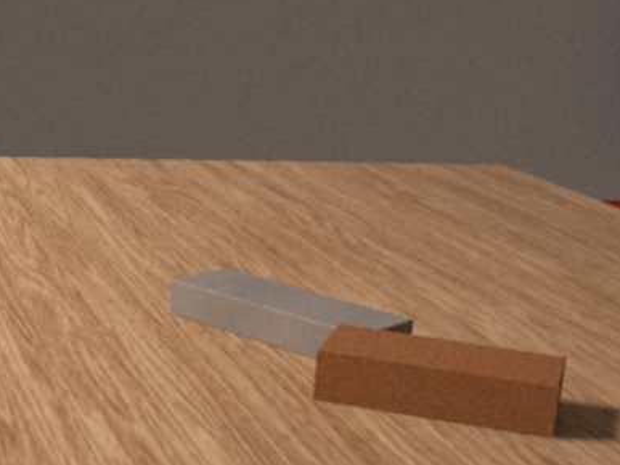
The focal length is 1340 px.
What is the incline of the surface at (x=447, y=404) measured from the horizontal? 90°
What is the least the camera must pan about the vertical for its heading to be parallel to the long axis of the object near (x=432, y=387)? 77°
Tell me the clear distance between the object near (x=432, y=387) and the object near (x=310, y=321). 0.4 centimeters
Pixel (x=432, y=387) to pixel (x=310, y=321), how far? 12.4 centimeters
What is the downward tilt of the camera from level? 12°
